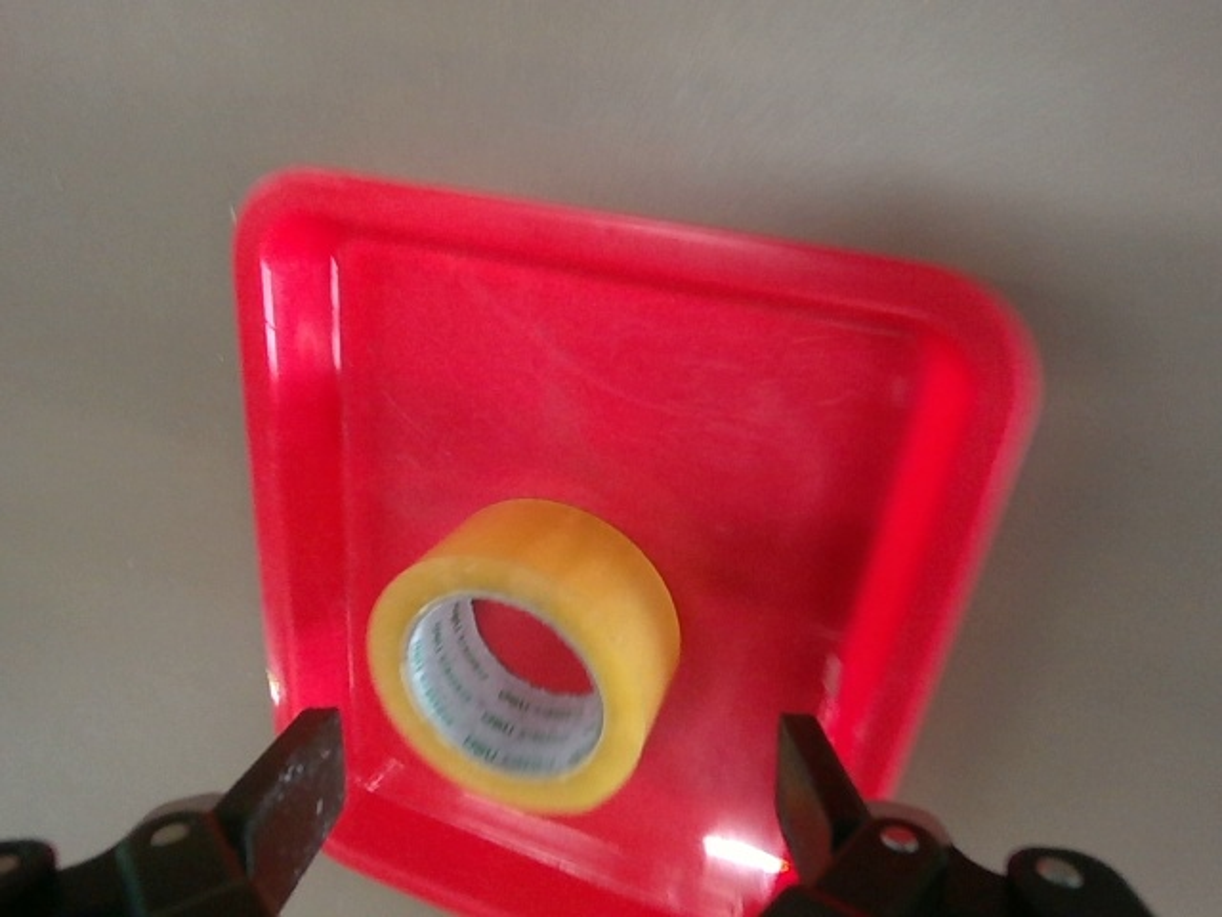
is the tape at (583,574) thinner than 6.6 cm across
True or false?
Answer: false
What's the z-distance of the tray at (631,383) from the camera?
Answer: 26.8 cm
What distance separates the tape at (583,574) from the camera?
Answer: 26.2 cm
